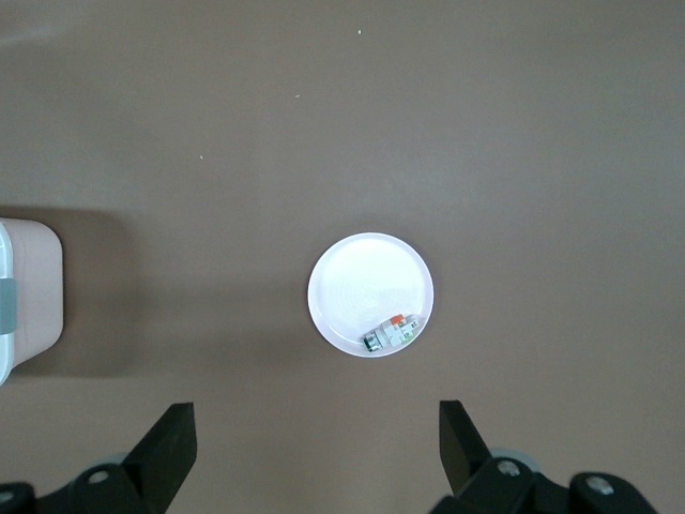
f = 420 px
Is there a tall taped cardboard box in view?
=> nope
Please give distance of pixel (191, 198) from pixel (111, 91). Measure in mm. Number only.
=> 196
